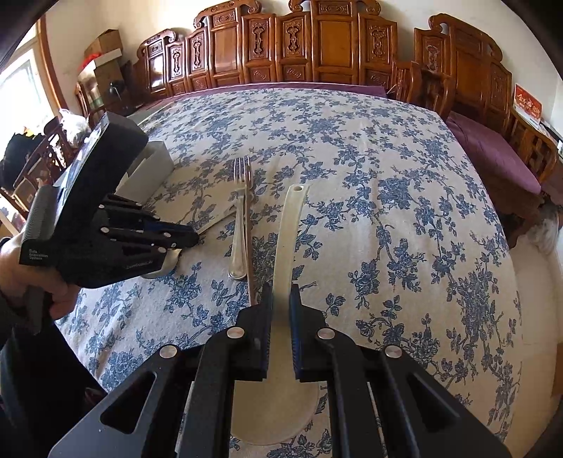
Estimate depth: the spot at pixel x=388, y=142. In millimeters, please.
Close to 331 millimeters.
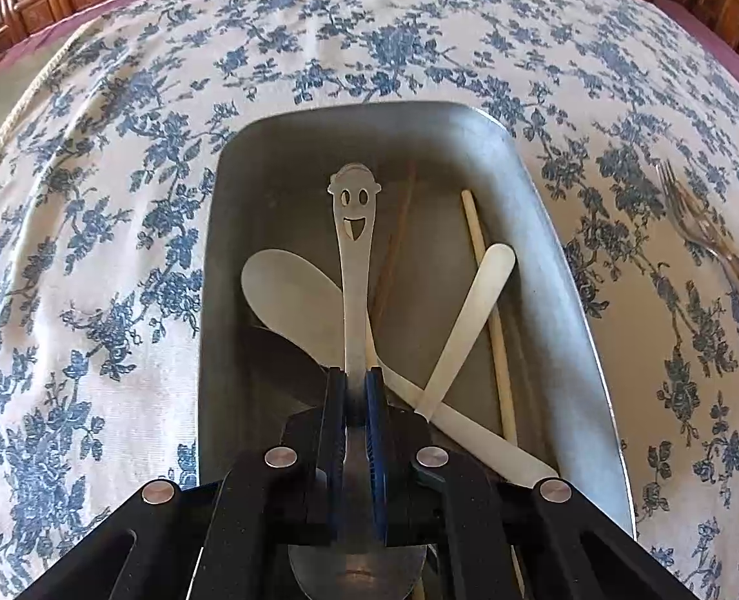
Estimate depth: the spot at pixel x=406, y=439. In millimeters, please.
Close to 89 millimeters.
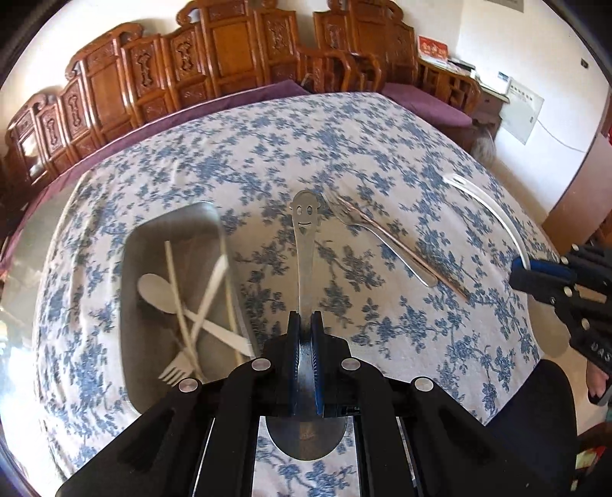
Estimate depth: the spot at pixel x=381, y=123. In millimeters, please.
Close to 470 millimeters.
